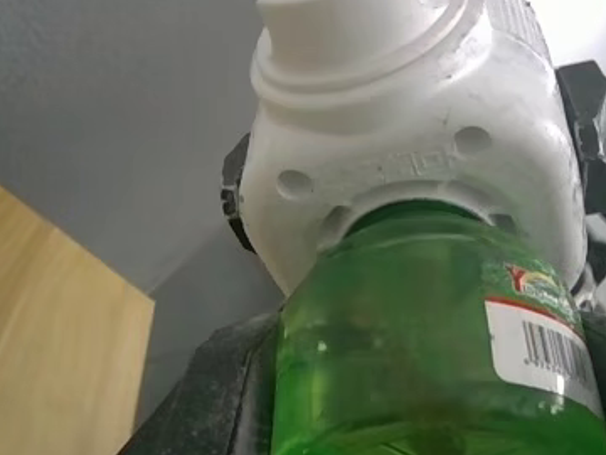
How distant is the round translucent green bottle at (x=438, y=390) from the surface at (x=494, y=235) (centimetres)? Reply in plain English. The direct distance between the surface at (x=494, y=235) and the round translucent green bottle at (x=438, y=390) works out to 2.5 cm.
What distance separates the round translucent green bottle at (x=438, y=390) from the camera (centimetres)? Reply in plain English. The photo places the round translucent green bottle at (x=438, y=390) at a depth of 6.5 cm.
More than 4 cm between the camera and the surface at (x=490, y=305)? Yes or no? Yes.
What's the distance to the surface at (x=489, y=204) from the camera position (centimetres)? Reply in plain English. Relative to the camera, the surface at (x=489, y=204) sits at a depth of 9.8 cm.
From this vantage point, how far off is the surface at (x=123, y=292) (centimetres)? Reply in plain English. The distance from the camera to the surface at (x=123, y=292) is 56.3 cm.
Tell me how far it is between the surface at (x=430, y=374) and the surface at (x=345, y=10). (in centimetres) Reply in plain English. The actual distance between the surface at (x=430, y=374) and the surface at (x=345, y=10) is close to 4.7 cm.
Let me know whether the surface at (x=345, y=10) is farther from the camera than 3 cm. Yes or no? Yes.
